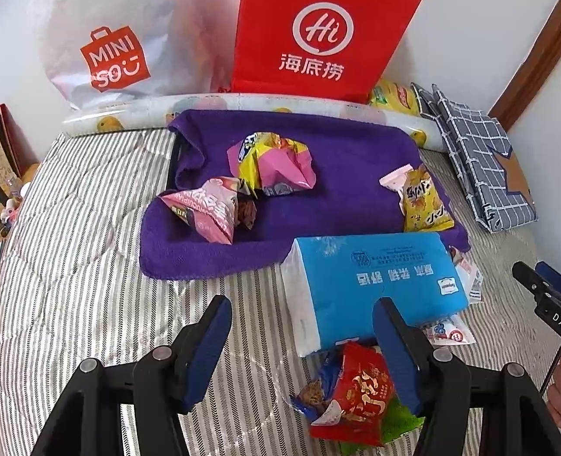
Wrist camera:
Give me the depth of the surface at (209, 237).
A: 10.1 cm
B: 102.6 cm
C: 21.8 cm
D: 47.3 cm
-> C
The surface at (318, 409) is how far from the camera?
A: 9.9 cm
B: 16.6 cm
C: 28.0 cm
-> B
Do you think the surface at (222, 361) or the surface at (124, 170) is closer to the camera?
A: the surface at (222, 361)
B: the surface at (124, 170)
-> A
Could you figure out which of the surface at (396, 315) and the surface at (429, 330) is farther away?
A: the surface at (429, 330)
B: the surface at (396, 315)
-> A
